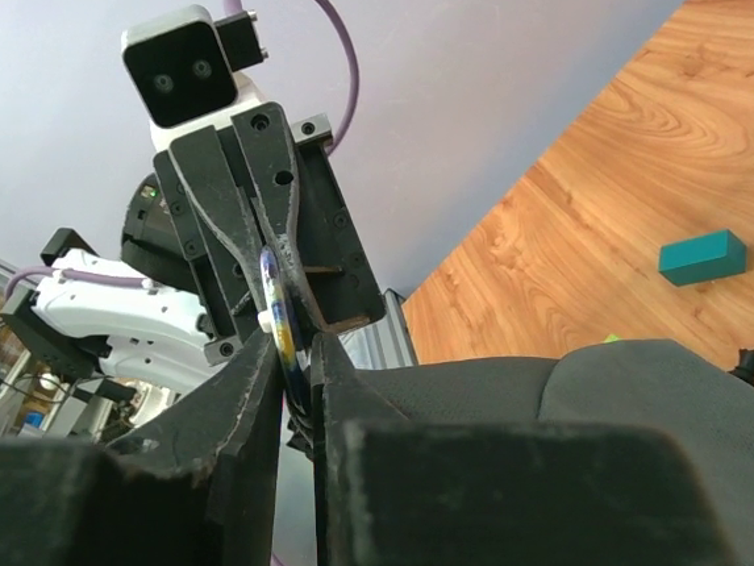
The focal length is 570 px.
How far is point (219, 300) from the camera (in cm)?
24.4
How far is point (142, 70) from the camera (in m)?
0.242
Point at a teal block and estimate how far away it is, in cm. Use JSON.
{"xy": [708, 258], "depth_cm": 41.0}
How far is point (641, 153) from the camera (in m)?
0.560
